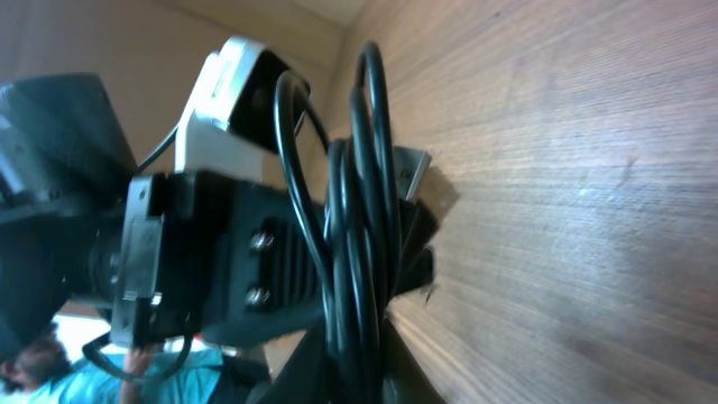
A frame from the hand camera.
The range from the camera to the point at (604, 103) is 21 cm.
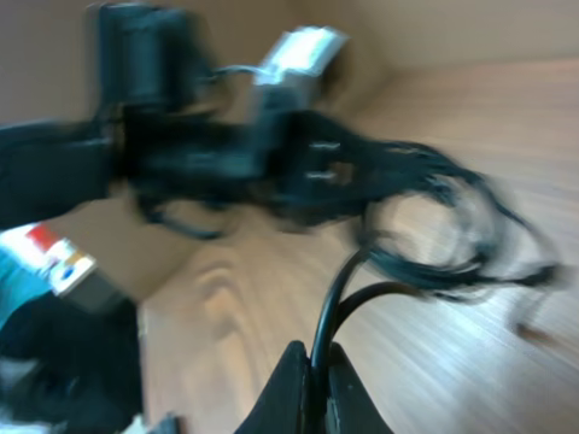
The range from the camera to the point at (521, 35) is 57 cm.
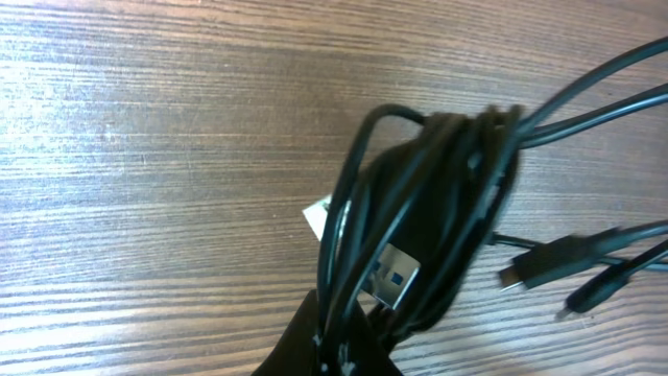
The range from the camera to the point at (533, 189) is 24 cm.
